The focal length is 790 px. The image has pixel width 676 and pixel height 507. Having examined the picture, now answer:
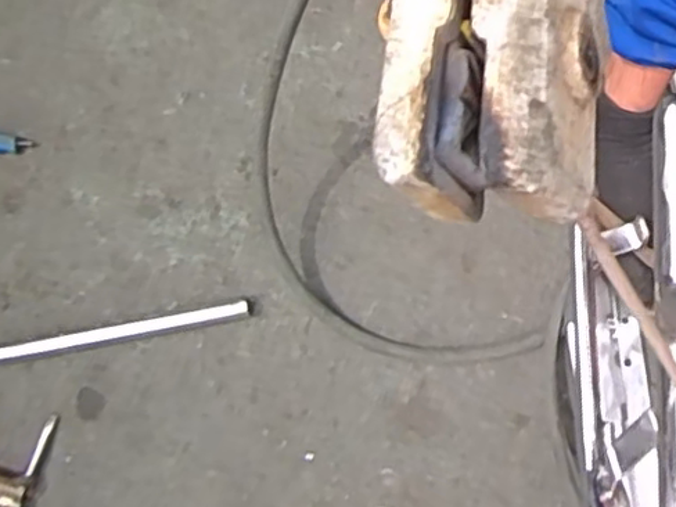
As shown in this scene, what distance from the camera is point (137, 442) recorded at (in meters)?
0.798

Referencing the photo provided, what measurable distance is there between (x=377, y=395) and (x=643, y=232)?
298 mm

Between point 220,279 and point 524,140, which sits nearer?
point 524,140

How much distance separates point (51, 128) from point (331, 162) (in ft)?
0.985

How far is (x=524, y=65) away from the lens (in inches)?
4.79

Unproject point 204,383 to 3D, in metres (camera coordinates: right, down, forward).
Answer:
(-0.122, 0.117, 0.807)

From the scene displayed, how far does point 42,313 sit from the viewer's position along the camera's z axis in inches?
32.53

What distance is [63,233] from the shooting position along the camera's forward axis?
2.811ft

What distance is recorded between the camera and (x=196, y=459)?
0.792 meters

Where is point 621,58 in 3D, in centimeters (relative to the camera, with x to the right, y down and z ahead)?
(27.1, -18.5, 70.9)

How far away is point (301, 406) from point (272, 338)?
2.78 inches

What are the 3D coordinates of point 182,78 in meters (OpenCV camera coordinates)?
(-0.170, -0.198, 0.887)

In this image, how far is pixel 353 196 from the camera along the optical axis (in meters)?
0.849

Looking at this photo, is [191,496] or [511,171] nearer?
[511,171]

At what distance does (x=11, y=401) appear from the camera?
81.3 cm

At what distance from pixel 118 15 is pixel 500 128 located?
0.872 m

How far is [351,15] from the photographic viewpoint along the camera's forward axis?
0.882 meters

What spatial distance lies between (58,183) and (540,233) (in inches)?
20.05

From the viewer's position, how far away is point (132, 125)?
88.1cm

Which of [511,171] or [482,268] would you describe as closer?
[511,171]

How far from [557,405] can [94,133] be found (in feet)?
1.819
